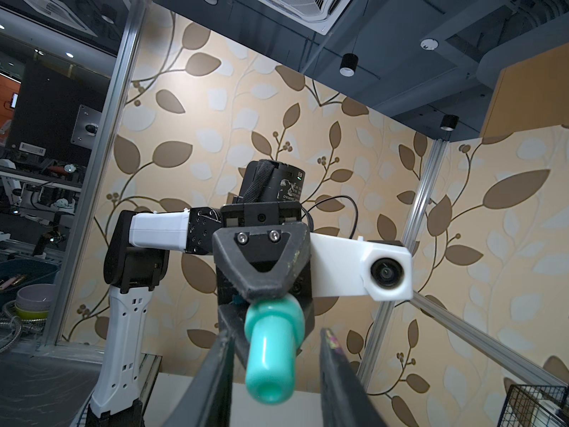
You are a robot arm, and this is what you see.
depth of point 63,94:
0.729 m
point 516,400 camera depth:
0.542 m
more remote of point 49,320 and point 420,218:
Point 420,218
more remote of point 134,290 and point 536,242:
Point 536,242
